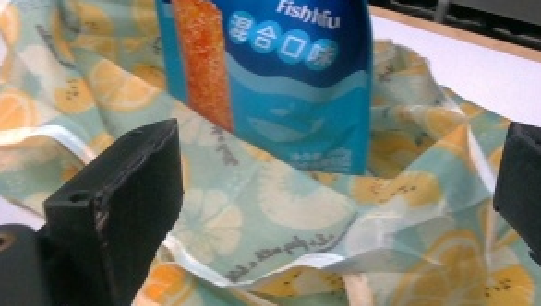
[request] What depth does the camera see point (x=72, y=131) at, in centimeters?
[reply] The range from the camera to point (x=72, y=131) is 18.8 cm.
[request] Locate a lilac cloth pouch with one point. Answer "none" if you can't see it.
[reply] none
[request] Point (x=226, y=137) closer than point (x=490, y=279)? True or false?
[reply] False
